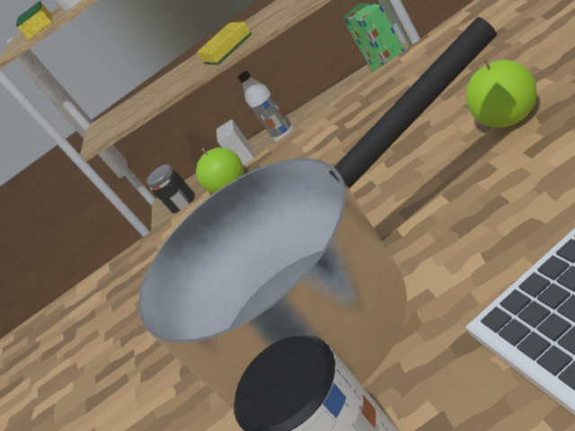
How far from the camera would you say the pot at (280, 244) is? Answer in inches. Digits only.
26.9

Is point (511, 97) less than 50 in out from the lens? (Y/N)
Y

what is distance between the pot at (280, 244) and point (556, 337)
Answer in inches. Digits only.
11.8

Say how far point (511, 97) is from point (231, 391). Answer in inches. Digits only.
14.4

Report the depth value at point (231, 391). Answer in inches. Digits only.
21.2

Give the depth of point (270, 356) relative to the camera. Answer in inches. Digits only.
17.6

